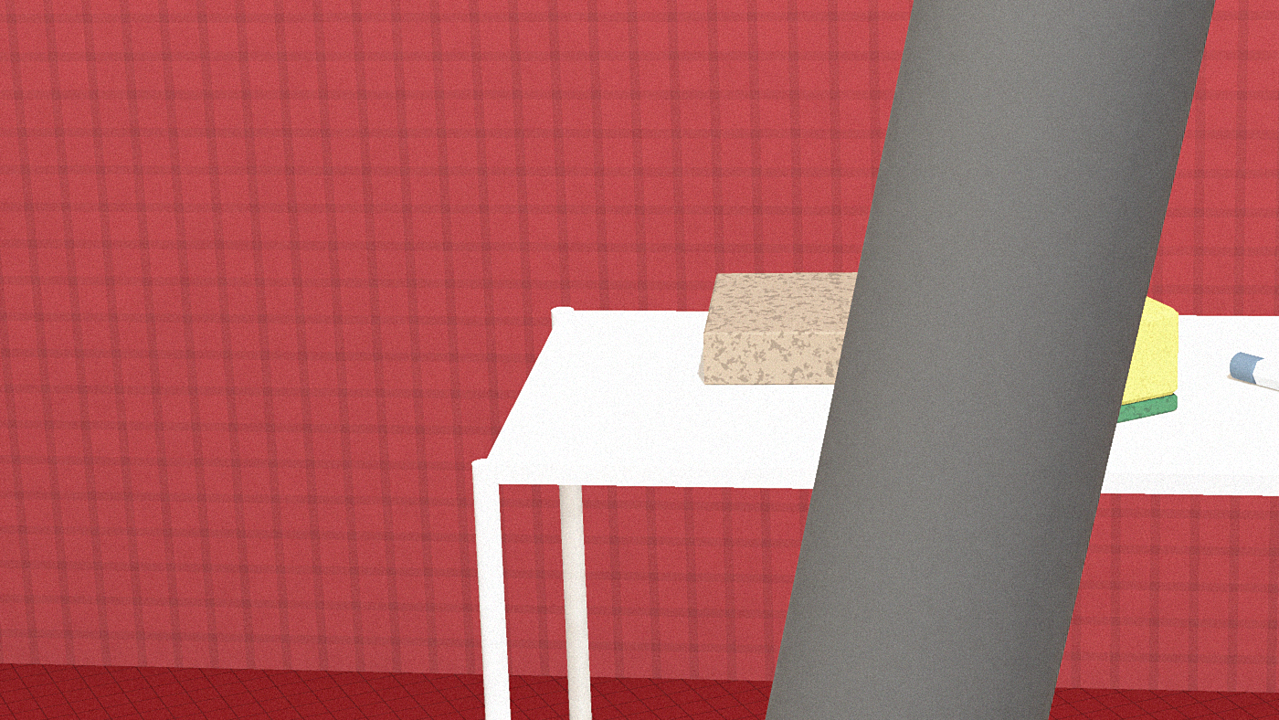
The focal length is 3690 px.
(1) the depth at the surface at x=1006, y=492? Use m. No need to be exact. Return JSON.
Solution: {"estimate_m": 0.6}
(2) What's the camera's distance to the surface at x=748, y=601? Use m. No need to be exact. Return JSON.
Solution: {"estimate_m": 3.5}
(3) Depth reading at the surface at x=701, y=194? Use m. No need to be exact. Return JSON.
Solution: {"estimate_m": 3.3}
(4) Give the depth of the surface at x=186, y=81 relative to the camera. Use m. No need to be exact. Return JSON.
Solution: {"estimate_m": 3.4}
